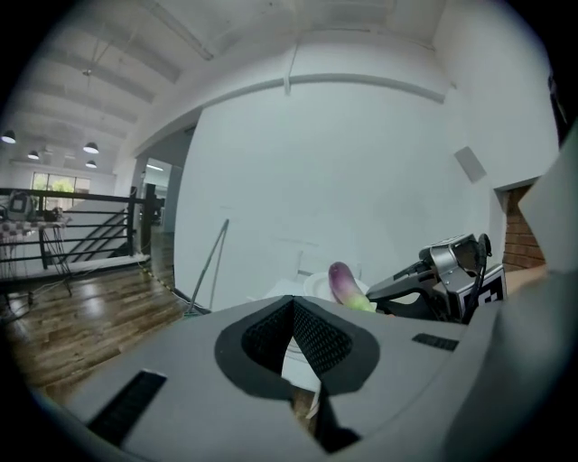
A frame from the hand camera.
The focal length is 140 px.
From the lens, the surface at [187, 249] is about 1092 millimeters away.
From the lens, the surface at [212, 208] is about 985 millimeters away.
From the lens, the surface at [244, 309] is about 83 millimeters away.
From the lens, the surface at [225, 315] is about 73 millimeters away.
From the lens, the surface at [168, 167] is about 3287 millimeters away.
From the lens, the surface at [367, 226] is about 675 millimeters away.
